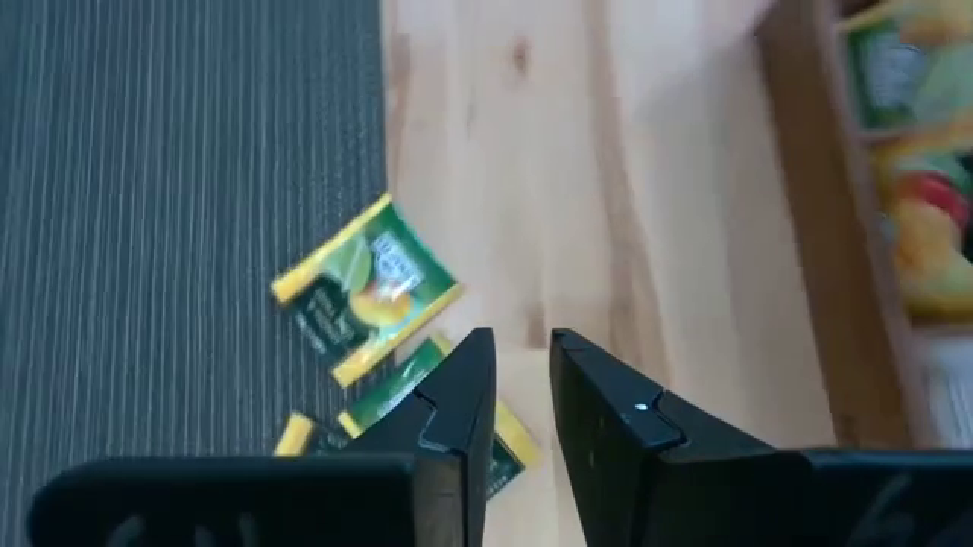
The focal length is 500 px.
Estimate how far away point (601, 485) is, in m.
0.08
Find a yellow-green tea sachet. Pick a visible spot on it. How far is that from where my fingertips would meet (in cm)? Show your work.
Where the fingertips would meet: at (532, 356), depth ~ 10.9 cm
Yellow-green tea sachet: at (370, 286), depth ~ 24.5 cm
Ahead = object depth - fingertip depth = 24.5 - 10.9 = 13.6 cm
Right of the fingertips ~ -6.7 cm
Down from the fingertips ~ -1.2 cm
Straight-line distance = sqrt(ahead**2 + right**2 + down**2) = sqrt(13.6**2 + (-6.7)**2 + (-1.2)**2) = 15.2 cm
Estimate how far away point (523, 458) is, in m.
0.23
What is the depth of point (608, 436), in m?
0.07
